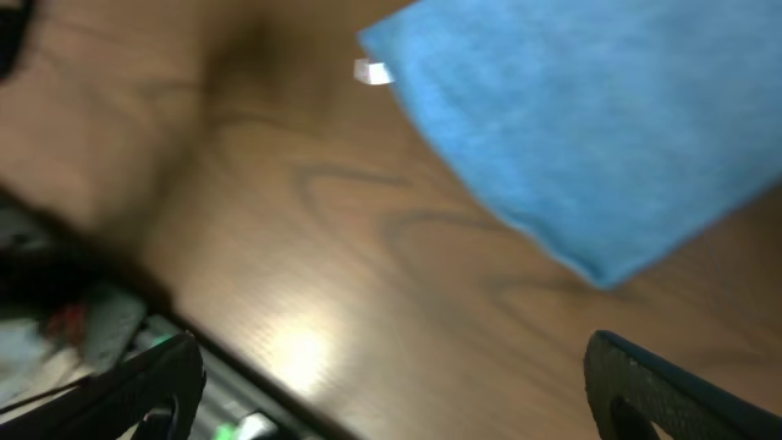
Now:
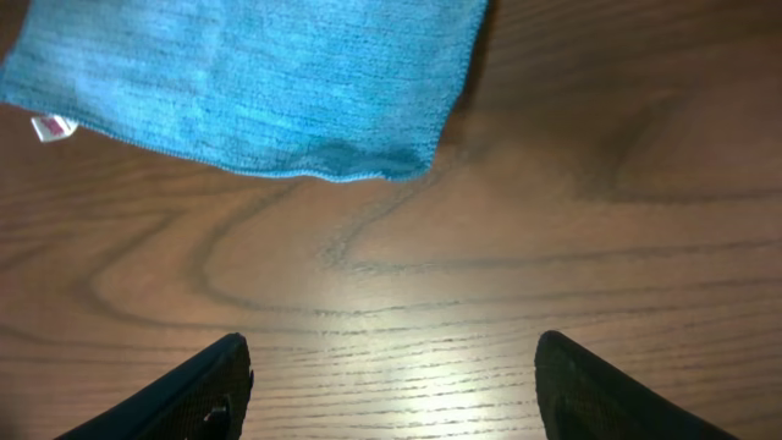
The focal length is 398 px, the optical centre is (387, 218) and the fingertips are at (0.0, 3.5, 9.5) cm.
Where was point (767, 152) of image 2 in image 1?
out of view
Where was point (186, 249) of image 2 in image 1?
[396, 207]
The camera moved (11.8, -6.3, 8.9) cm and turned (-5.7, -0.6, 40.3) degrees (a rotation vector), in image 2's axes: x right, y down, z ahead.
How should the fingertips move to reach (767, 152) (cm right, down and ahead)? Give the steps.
Match in image 1: out of view, so can't triangulate
Depth by eye ≈ 16.6 cm
Right of the camera ≈ 16.1 cm
Down from the camera ≈ -2.8 cm
Offset = (right, down, depth) - fingertips = (16.1, -2.8, 16.6) - (0.0, 3.5, 9.5) = (16.1, -6.3, 7.1) cm
Between the fingers? no
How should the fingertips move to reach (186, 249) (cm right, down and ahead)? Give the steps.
Match in image 1: (396, 207)
Lens distortion: small
Corrected for the turn = (396, 207) rotated by (5.7, 0.6, -40.3) degrees = (377, 166)
Parallax in x = 377 - 186 = 191 px
Pixels from centre = 377 - 387 = -10 px
Depth = (focal length · move right - pixels from centre · move ahead) / parallax = (398 · 11.8 - (-10) · 8.9) / 191 = (4696.4 - (-89)) / 191 = 4785.4 / 191 = 25.1 cm
Right of the camera = (x - centre x) · depth / focal length = (186 - 387) · 25.1 / 398 = -12.7 cm
Down from the camera = (y - centre y) · depth / focal length = (249 - 218) · 25.1 / 398 = 2.0 cm
Offset = (right, down, depth) - fingertips = (-12.7, 2.0, 25.1) - (0.0, 3.5, 9.5) = (-12.7, -1.5, 15.6) cm
Between the fingers? no
